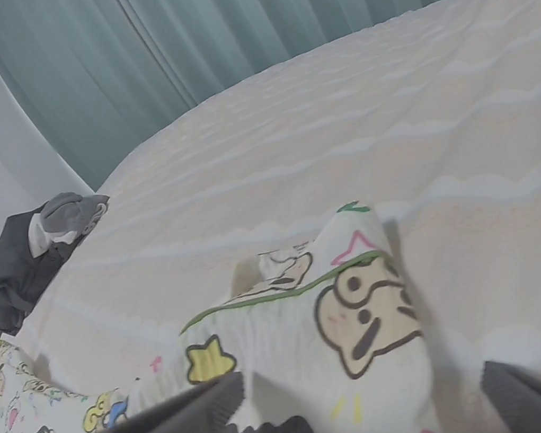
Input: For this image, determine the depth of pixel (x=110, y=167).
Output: 215.6 cm
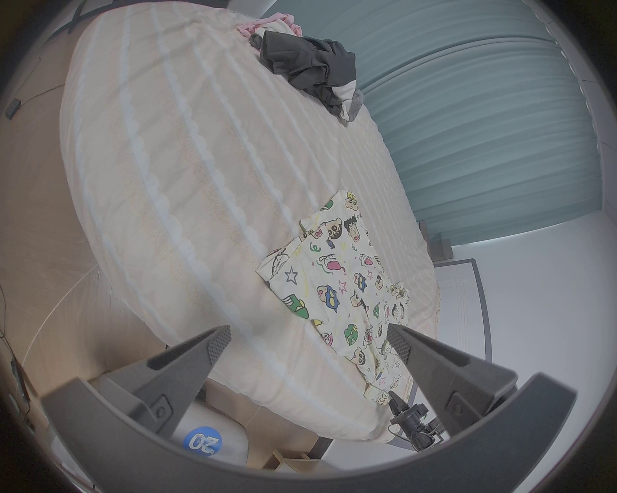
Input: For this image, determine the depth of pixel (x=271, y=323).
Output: 20.8 cm
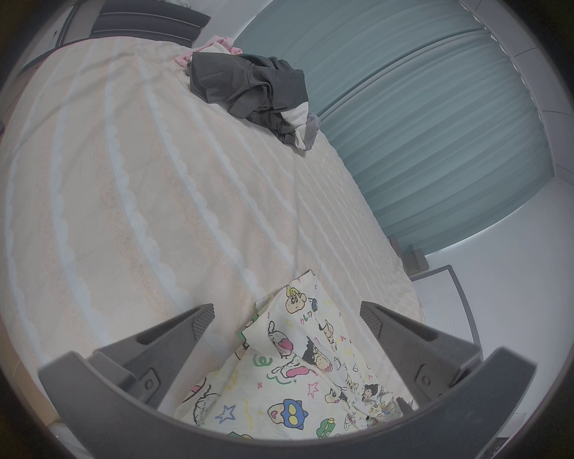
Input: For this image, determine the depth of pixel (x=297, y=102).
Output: 33.4 cm
